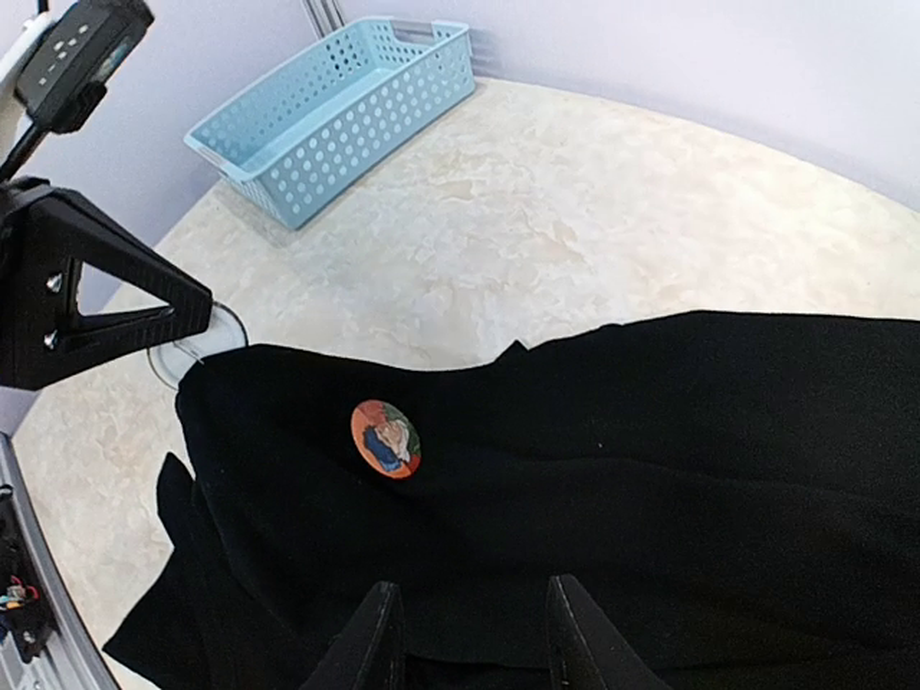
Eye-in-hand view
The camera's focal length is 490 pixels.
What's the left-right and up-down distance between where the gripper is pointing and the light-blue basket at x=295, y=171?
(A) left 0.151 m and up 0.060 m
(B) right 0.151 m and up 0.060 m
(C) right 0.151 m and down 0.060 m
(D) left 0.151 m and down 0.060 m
(A)
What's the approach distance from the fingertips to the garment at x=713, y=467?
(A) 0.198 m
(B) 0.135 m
(B)
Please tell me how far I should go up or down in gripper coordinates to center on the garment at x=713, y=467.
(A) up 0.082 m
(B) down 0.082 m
(B)
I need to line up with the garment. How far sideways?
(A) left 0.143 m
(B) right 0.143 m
(B)
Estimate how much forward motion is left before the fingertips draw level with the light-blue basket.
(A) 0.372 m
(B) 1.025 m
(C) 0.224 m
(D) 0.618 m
(A)
